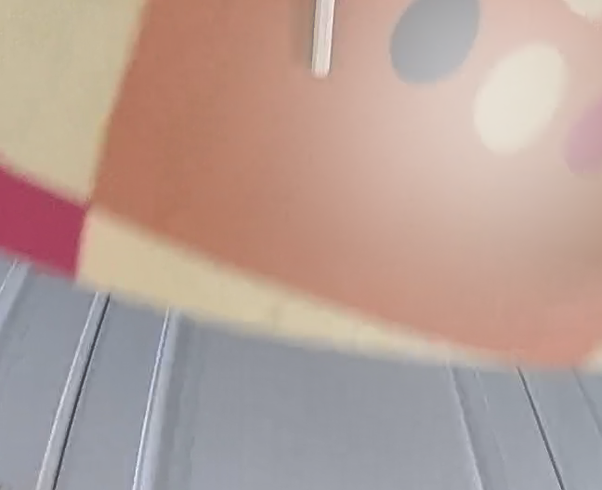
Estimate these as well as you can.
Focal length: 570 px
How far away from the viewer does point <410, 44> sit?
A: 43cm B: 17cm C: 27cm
B
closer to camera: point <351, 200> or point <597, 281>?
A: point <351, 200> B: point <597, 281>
A
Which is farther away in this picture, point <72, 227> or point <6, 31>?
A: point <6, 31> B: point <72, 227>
B
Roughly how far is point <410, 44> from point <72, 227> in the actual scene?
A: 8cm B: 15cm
B
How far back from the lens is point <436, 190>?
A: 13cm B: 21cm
B
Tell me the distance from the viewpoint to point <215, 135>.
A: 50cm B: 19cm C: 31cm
B
